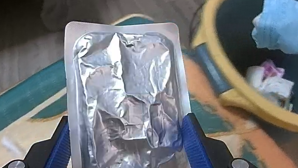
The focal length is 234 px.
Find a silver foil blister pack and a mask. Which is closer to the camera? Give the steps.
Silver foil blister pack: at (126, 108), depth: about 11.3 cm
Mask: at (281, 25), depth: about 16.8 cm
Depths: 11.3 < 16.8
Closer to the camera: silver foil blister pack
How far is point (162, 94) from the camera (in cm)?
11.7
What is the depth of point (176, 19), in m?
0.67
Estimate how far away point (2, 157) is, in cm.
23.1
